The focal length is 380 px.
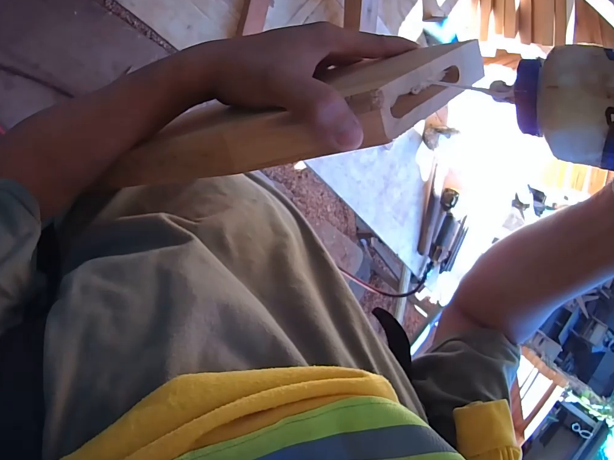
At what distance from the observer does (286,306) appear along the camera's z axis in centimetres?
27.6

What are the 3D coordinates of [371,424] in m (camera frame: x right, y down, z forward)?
(0.032, 0.086, 0.150)

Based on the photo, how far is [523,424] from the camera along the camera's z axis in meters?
1.23

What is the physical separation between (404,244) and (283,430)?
31.40 inches

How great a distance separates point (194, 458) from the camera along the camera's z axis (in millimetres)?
125

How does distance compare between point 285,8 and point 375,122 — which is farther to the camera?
point 285,8

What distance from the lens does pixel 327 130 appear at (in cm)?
19.4

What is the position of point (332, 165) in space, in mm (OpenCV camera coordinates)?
(50, -122, 704)

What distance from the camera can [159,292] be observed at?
20.5cm

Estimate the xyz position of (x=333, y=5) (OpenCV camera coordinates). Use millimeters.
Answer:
(61, -388, 569)

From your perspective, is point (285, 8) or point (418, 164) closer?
point (285, 8)

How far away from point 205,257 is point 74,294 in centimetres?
9.4

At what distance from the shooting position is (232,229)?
0.31 metres

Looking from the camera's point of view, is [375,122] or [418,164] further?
[418,164]

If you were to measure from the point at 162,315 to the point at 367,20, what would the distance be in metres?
0.55

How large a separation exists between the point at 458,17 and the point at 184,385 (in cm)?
90.0

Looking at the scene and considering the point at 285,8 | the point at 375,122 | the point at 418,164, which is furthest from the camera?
the point at 418,164

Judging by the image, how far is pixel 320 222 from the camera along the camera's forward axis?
1.88 metres

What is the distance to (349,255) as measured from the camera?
2062 mm

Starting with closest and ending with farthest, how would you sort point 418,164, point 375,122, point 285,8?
1. point 375,122
2. point 285,8
3. point 418,164

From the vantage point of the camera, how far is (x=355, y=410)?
157mm

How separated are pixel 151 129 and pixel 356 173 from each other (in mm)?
524

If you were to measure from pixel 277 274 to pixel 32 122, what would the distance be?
0.23m
